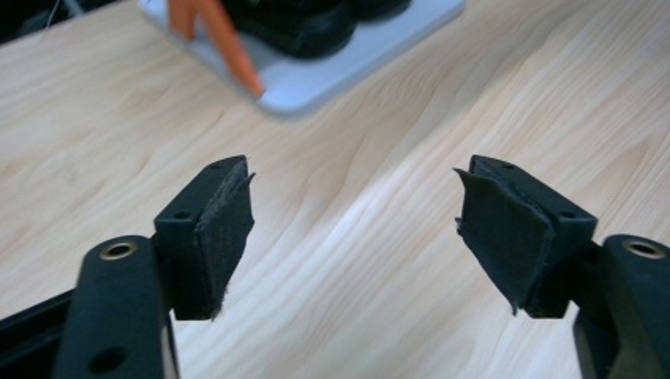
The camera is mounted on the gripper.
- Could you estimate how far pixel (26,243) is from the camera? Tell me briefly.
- Looking through the camera, pixel (26,243) is about 20.9 cm away.
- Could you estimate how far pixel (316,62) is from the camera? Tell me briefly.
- Looking through the camera, pixel (316,62) is about 28.6 cm away.
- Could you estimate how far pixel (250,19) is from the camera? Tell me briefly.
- Looking through the camera, pixel (250,19) is about 29.8 cm away.
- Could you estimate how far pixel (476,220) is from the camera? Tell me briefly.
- Looking through the camera, pixel (476,220) is about 10.2 cm away.
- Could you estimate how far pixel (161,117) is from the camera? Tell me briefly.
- Looking through the camera, pixel (161,117) is about 26.9 cm away.
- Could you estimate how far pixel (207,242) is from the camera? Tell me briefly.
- Looking through the camera, pixel (207,242) is about 7.5 cm away.
